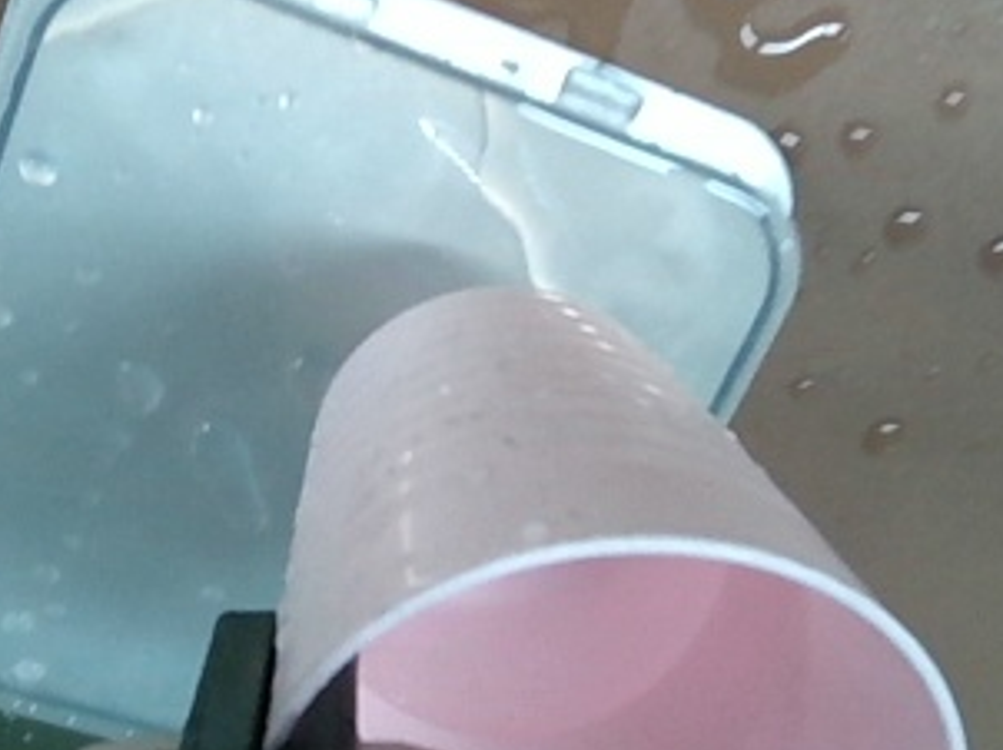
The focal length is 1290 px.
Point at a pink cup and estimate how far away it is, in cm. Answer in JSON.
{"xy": [622, 605], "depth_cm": 19.8}
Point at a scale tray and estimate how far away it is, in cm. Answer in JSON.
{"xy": [190, 306], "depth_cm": 21.8}
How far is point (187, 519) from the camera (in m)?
0.231
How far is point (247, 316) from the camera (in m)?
0.219
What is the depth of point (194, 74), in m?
0.205
